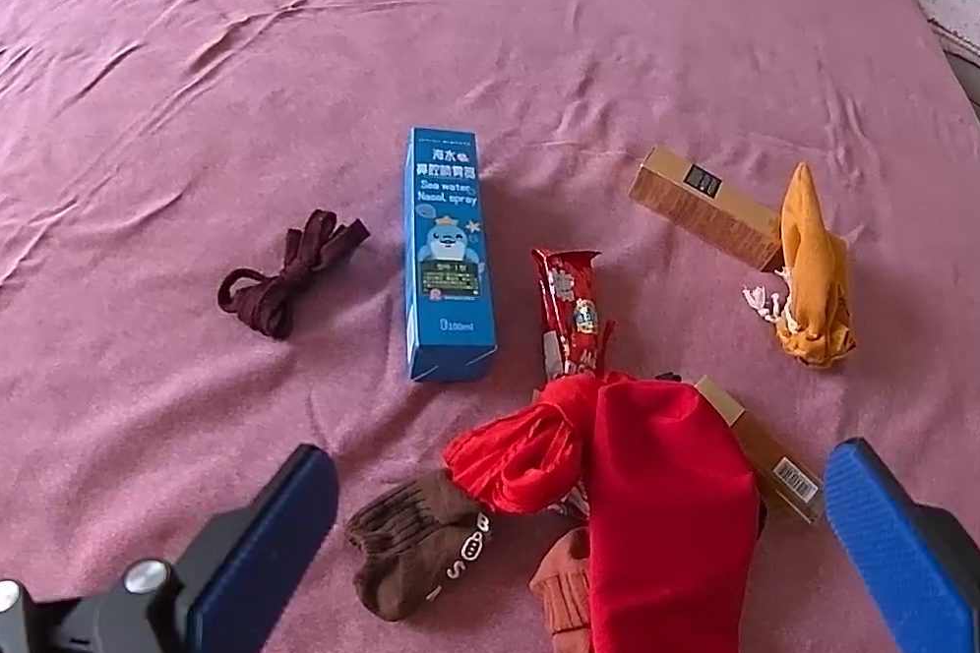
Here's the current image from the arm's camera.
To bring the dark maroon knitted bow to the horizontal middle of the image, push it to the right.
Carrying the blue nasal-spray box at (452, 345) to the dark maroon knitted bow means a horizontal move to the left in the frame.
